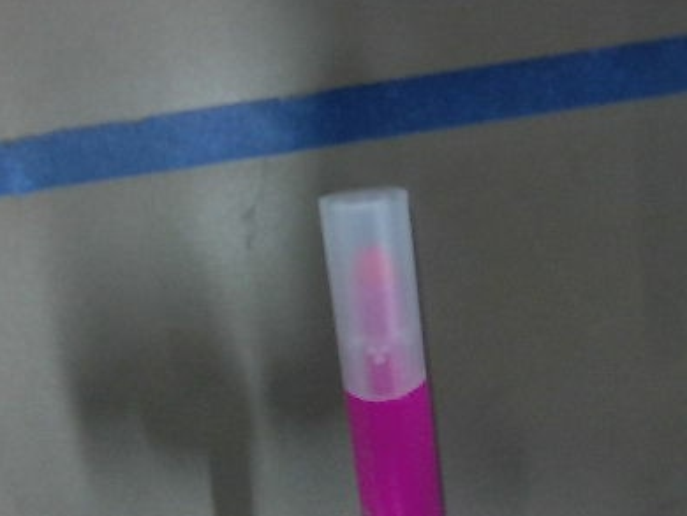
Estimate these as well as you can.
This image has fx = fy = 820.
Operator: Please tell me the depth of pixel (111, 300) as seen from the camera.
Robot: Roughly 15.5 cm.
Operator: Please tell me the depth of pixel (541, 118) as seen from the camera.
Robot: Roughly 14.2 cm.
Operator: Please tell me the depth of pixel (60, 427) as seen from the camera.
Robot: Roughly 16.1 cm.
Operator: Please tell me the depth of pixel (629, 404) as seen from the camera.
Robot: Roughly 15.4 cm.
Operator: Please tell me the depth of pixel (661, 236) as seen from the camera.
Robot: Roughly 14.6 cm.
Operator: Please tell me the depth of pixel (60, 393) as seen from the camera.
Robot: Roughly 16.0 cm.
